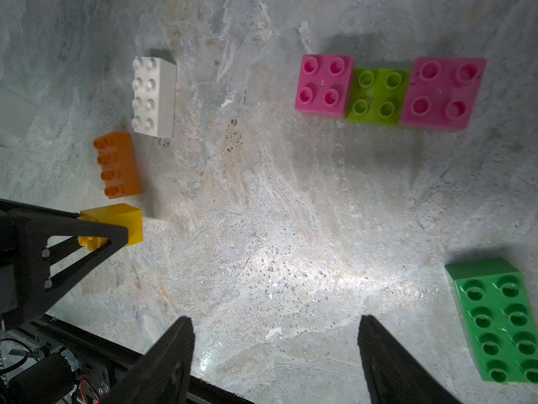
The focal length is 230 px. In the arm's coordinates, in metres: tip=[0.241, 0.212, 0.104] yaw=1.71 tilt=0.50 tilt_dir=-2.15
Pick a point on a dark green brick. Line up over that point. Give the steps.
Dark green brick: at (500, 322)
Where the gripper would land: (320, 248)
Error right in the image ≈ 0.111 m
Error up in the image ≈ -0.023 m
Image right, in the arm's axes = (cos(yaw), sin(yaw)) = (cos(1.71), sin(1.71)) = (-0.139, 0.990)
Image up, in the arm's axes = (-sin(yaw), cos(yaw)) = (-0.990, -0.139)
Move = error right × image right + error up × image up = 0.111 × (-0.139, 0.990) + (-0.023) × (-0.990, -0.139) = (0.007, 0.113) m
Goal = tip + move = (0.241, 0.212) + (0.007, 0.113) = (0.248, 0.325) m
Distance to move = √(0.007² + 0.113²) = 0.113 m
Lined up before the move (within 0.02 m)? 0.113 ≥ 0.02, so no
